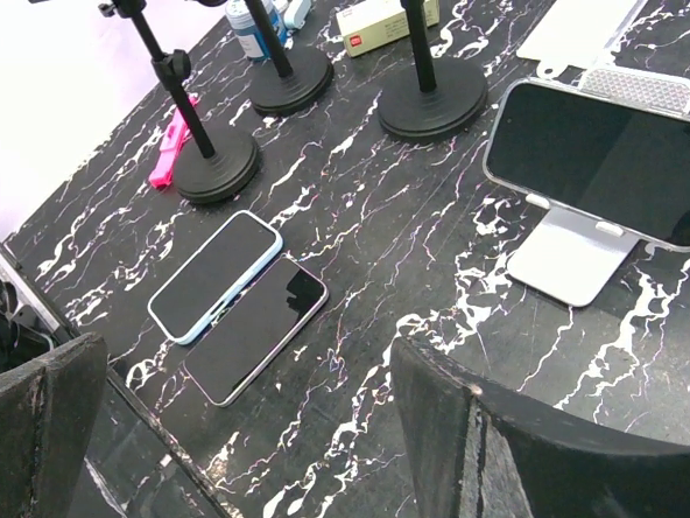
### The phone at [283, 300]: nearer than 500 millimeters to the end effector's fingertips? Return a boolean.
true

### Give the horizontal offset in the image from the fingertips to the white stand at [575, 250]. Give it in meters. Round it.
right: 0.24 meters

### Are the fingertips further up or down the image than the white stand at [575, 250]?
down

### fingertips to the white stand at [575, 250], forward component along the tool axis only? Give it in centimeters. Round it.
around 18 centimeters

